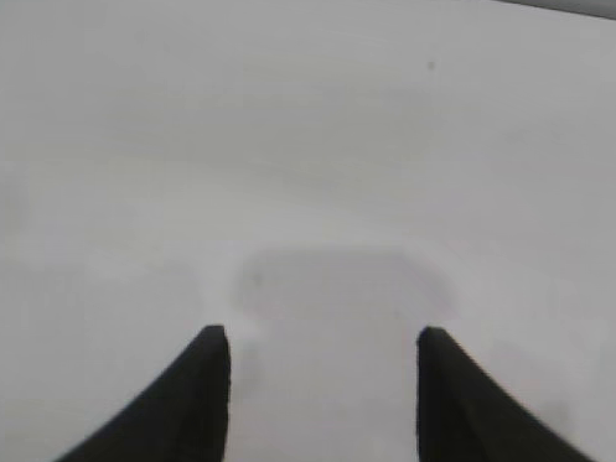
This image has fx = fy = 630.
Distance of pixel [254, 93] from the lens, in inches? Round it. 11 inches
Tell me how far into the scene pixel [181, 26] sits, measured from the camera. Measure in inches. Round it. 12 inches
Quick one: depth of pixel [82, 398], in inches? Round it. 9 inches
